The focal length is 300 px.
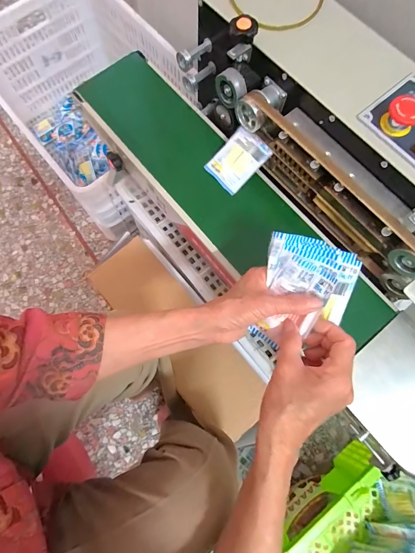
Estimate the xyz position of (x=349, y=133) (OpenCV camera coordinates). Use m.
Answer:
(0.183, -0.187, 0.399)

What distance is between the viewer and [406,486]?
602mm

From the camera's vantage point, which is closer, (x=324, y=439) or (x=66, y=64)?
(x=324, y=439)

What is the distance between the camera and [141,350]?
12.76 inches

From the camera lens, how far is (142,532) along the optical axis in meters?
0.32

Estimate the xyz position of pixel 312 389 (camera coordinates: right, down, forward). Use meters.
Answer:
(0.093, 0.101, 0.278)

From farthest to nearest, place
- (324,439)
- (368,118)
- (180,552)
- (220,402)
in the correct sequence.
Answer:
(324,439), (220,402), (368,118), (180,552)

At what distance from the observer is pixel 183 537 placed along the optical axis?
0.31m

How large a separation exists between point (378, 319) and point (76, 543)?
1.636ft

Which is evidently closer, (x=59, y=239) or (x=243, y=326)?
(x=243, y=326)

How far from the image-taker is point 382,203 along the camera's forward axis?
39.7 centimetres

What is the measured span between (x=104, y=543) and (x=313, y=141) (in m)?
0.55

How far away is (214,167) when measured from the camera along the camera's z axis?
483 mm

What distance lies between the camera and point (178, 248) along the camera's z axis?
2.023ft

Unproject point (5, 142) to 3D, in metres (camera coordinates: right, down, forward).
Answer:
(-0.696, -0.463, 0.980)

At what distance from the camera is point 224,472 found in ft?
1.16

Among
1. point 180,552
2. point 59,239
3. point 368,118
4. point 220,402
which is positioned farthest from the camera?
point 59,239

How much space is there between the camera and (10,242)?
905mm

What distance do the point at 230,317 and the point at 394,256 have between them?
0.24 m

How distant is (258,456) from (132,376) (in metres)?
0.19

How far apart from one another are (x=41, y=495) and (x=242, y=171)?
544 millimetres

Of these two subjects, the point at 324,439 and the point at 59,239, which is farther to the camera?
the point at 59,239

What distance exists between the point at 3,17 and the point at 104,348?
0.95 m
